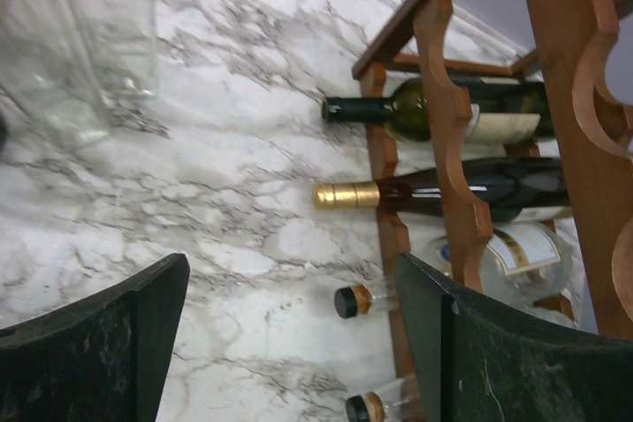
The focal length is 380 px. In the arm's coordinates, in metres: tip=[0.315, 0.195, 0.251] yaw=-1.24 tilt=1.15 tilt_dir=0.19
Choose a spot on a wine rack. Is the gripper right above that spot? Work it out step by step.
Wine rack: pixel (610, 175)
Where the gripper would land: (229, 292)
Offset right in the image ≈ 0.165 m
Offset up in the image ≈ 0.048 m
Image right, in the arm's axes = (cos(yaw), sin(yaw)) = (cos(-1.24), sin(-1.24)) = (0.325, -0.946)
Image up, in the arm's axes = (-sin(yaw), cos(yaw)) = (0.946, 0.325)
Move = offset right × image right + offset up × image up = 0.165 × (0.325, -0.946) + 0.048 × (0.946, 0.325) = (0.099, -0.140) m
Goal = tip + move = (0.315, 0.195) + (0.099, -0.140) = (0.414, 0.055) m
Distance to move = √(0.099² + (-0.140)²) = 0.171 m
Lined up (within 0.02 m)? 0.171 ≥ 0.02, so no
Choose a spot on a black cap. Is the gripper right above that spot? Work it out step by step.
Black cap: pixel (346, 303)
Where the gripper would land: (229, 292)
Offset right in the image ≈ 0.095 m
Offset up in the image ≈ -0.012 m
Image right, in the arm's axes = (cos(yaw), sin(yaw)) = (cos(-1.24), sin(-1.24)) = (0.325, -0.946)
Image up, in the arm's axes = (-sin(yaw), cos(yaw)) = (0.946, 0.325)
Move = offset right × image right + offset up × image up = 0.095 × (0.325, -0.946) + (-0.012) × (0.946, 0.325) = (0.020, -0.094) m
Goal = tip + move = (0.315, 0.195) + (0.020, -0.094) = (0.335, 0.101) m
Distance to move = √(0.020² + (-0.094)²) = 0.096 m
Lined up (within 0.02 m)? 0.096 ≥ 0.02, so no
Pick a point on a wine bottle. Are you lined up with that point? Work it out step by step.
Wine bottle: pixel (512, 119)
Where the gripper would land: (229, 292)
Offset right in the image ≈ 0.290 m
Offset up in the image ≈ 0.186 m
Image right, in the arm's axes = (cos(yaw), sin(yaw)) = (cos(-1.24), sin(-1.24)) = (0.325, -0.946)
Image up, in the arm's axes = (-sin(yaw), cos(yaw)) = (0.946, 0.325)
Move = offset right × image right + offset up × image up = 0.290 × (0.325, -0.946) + 0.186 × (0.946, 0.325) = (0.270, -0.214) m
Goal = tip + move = (0.315, 0.195) + (0.270, -0.214) = (0.585, -0.019) m
Distance to move = √(0.270² + (-0.214)²) = 0.345 m
Lined up (within 0.02 m)? 0.345 ≥ 0.02, so no
